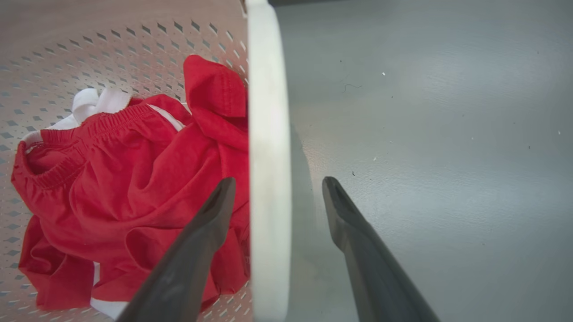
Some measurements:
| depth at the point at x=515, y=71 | 0.188 m |
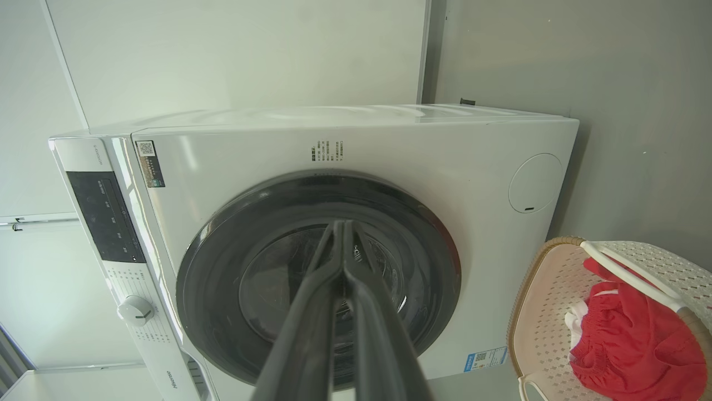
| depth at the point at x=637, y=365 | 0.346 m |
